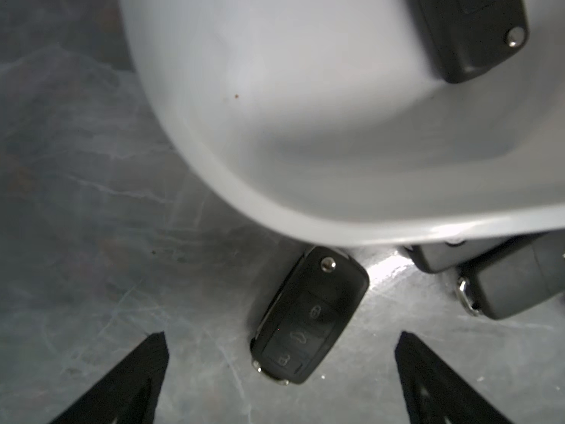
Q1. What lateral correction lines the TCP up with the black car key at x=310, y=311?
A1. Right: 11 mm

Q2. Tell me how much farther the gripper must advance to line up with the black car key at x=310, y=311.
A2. 21 mm

